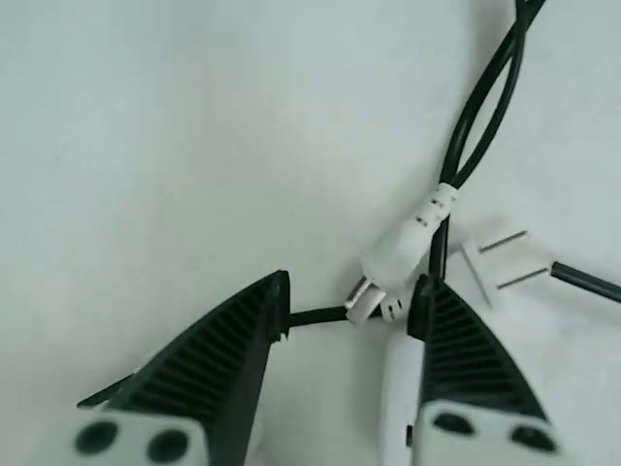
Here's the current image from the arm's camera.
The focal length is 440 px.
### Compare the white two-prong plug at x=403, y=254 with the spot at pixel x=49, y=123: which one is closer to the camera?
I'd say the white two-prong plug at x=403, y=254.

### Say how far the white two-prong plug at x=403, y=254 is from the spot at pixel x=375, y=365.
43mm or so.

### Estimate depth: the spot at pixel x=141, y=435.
Depth: 73mm.

